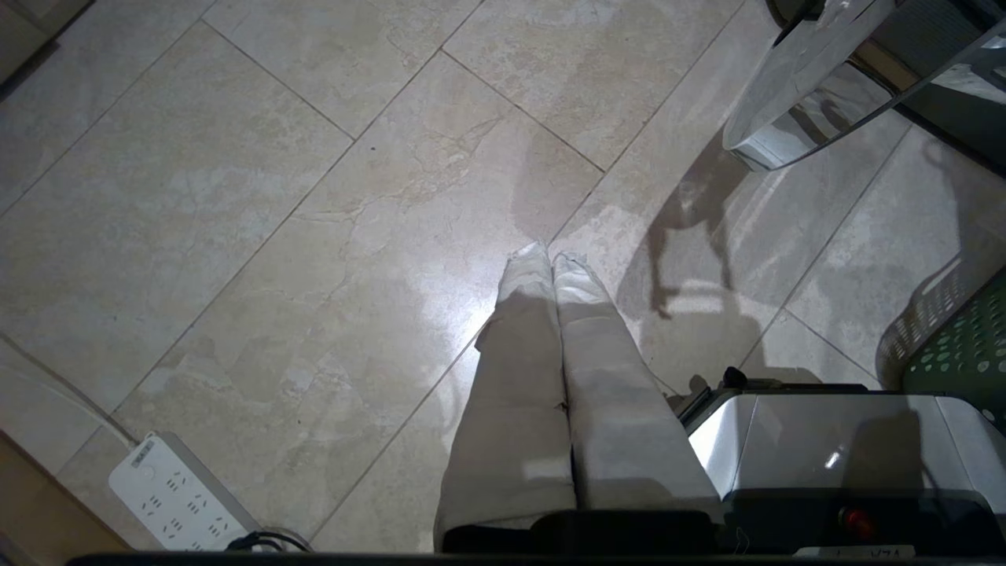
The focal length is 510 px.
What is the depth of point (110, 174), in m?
0.818
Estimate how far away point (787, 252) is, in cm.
77.9
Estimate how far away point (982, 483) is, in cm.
49.6
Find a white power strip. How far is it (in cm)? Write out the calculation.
Position in the image: (169, 496)
Opposite edges: (149, 532), (211, 474)
Span in pixels = √((211 - 149)² + (532 - 474)²) = 85 px
True span ≈ 11.5 cm
Distance from the camera = focal length · true span / span in pixels = 510 · 11.5 / 85 = 69.0 cm
